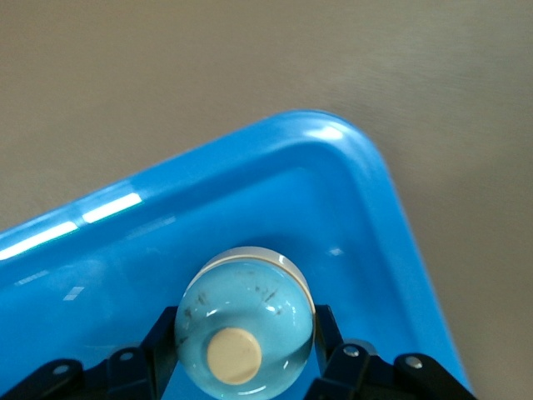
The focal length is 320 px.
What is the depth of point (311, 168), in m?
0.159
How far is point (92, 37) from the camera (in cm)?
16.3
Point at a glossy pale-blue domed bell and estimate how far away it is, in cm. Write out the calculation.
Position in the image: (246, 327)
Edges: (175, 323), (315, 323)
Apparent size = 315 - 175 = 140 px
True size ≈ 5.6 cm
Distance = focal length × true size / apparent size = 320 × 5.6 / 140 = 12.8 cm
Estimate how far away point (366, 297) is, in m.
0.166
